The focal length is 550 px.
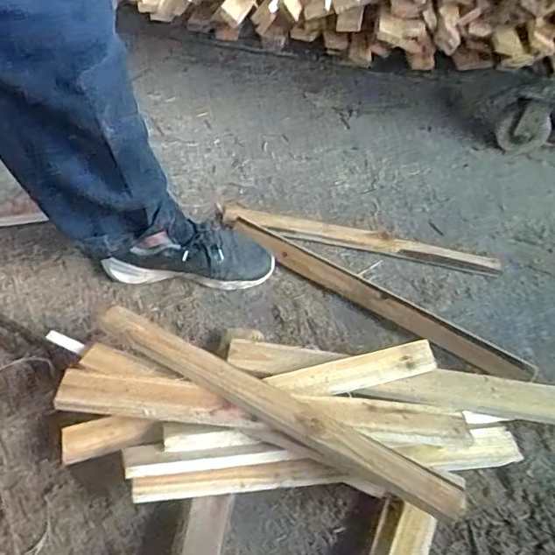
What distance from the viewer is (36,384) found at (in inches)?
30.37

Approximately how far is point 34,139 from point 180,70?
2.414 ft

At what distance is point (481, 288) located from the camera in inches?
37.09

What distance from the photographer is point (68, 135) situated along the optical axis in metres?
0.646

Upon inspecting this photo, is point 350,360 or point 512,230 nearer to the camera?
point 350,360

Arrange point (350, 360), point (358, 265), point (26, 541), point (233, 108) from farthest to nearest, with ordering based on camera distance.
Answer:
point (233, 108)
point (358, 265)
point (350, 360)
point (26, 541)

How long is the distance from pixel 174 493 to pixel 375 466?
23.3cm

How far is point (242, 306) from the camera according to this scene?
889mm

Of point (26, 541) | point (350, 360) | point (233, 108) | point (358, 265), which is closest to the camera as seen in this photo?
point (26, 541)

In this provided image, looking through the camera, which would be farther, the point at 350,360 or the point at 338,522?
the point at 350,360

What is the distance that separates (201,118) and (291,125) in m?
0.205

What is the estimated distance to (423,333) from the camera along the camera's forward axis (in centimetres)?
84.7

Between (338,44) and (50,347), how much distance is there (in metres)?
0.732

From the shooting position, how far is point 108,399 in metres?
0.640

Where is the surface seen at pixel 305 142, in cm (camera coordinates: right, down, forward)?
(6.3, -30.2, 121.7)

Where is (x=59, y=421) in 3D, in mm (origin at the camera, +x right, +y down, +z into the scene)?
(-295, 194, 737)

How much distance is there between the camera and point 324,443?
0.611 m

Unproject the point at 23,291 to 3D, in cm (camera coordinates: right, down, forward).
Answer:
(-41.2, 2.3, 88.4)

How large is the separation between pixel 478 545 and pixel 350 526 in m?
0.149

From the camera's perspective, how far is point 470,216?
1079mm

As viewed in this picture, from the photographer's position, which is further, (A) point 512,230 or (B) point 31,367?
(A) point 512,230

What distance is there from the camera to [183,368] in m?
0.690

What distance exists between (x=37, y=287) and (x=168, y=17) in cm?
58.6
